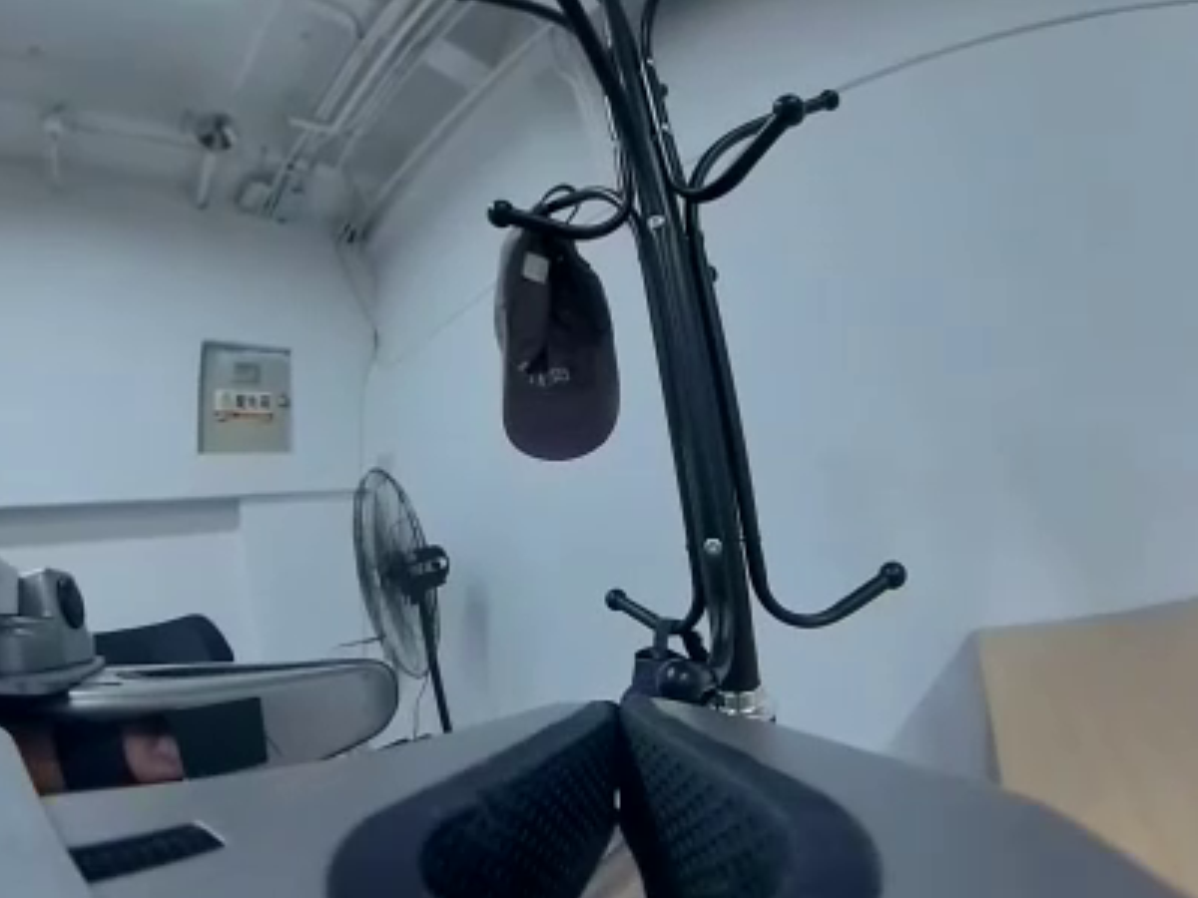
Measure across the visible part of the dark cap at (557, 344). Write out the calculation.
True size ≈ 13.1 cm
Edge pixels: (502, 348), (613, 341)
Size in the image = √((613 − 502)² + (348 − 341)²) = 111 px
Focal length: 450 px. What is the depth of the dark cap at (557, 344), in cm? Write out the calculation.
Depth = focal length × true size ÷ size in the image = 450 × 13.1 ÷ 111 = 53.1 cm
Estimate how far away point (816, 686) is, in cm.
109.2
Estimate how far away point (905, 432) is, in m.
0.948
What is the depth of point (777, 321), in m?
1.111
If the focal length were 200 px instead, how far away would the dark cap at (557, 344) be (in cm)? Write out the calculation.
Depth = focal length × true size ÷ size in the image = 200 × 13.1 ÷ 111 = 23.6 cm
